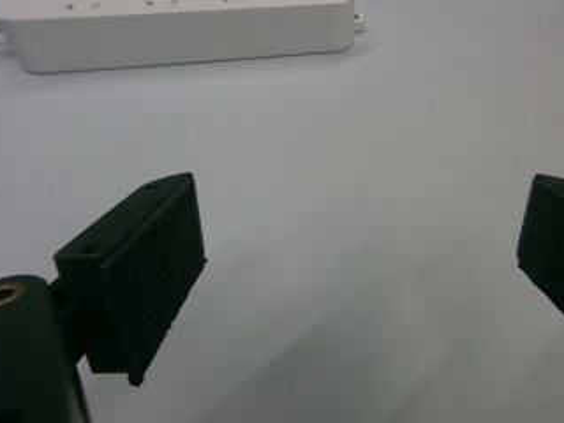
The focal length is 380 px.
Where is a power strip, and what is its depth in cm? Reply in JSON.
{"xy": [178, 30], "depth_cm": 22.1}
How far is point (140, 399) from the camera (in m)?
0.115
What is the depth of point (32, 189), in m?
0.169
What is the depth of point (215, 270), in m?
0.145
